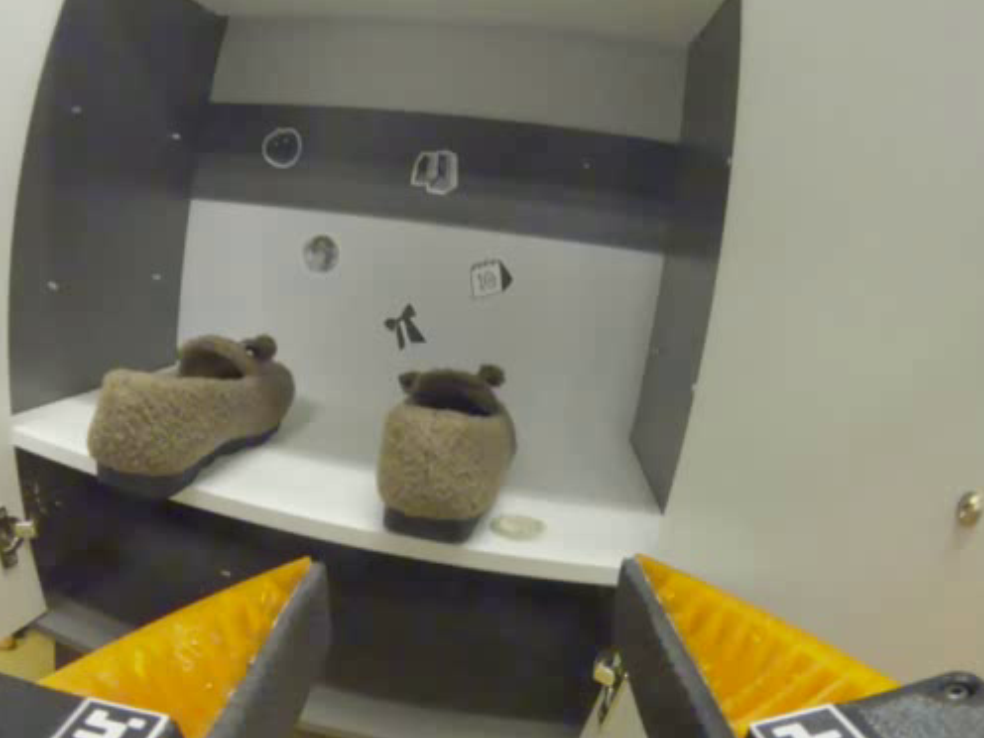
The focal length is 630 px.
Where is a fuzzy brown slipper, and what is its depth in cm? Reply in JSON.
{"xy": [445, 437], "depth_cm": 33.9}
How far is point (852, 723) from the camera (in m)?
0.061
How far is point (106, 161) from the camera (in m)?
0.476
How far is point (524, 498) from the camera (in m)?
0.419
